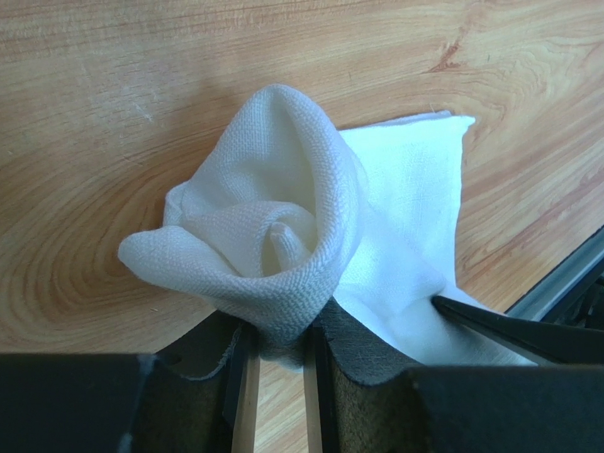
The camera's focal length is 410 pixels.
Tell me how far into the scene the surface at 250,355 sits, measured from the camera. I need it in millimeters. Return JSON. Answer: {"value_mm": 81}
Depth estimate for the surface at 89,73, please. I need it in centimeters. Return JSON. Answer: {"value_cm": 10.4}
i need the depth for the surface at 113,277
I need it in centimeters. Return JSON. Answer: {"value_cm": 12.3}
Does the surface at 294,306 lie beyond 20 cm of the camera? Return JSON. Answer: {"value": false}
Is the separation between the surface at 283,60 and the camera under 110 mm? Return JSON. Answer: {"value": false}
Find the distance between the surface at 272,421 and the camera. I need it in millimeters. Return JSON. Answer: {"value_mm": 191}
